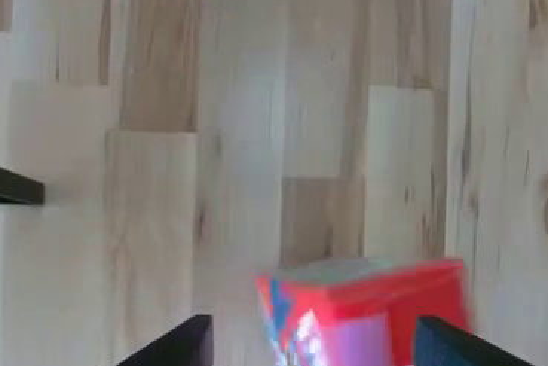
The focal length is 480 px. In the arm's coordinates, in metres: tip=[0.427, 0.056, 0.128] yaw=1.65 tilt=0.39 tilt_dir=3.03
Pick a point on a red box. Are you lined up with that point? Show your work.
Red box: at (343, 304)
Where the gripper would land: (307, 327)
Error right in the image ≈ 0.009 m
Error up in the image ≈ 0.006 m
Image right, in the arm's axes = (cos(yaw), sin(yaw)) = (cos(1.65), sin(1.65)) = (-0.079, 0.997)
Image up, in the arm's axes = (-sin(yaw), cos(yaw)) = (-0.997, -0.079)
Move = error right × image right + error up × image up = 0.009 × (-0.079, 0.997) + 0.006 × (-0.997, -0.079) = (-0.007, 0.008) m
Target = tip + move = (0.427, 0.056) + (-0.007, 0.008) = (0.420, 0.064) m
Length of the move = √((-0.007)² + 0.008²) = 0.011 m
Lined up (within 0.02 m)? 0.011 < 0.02, so yes
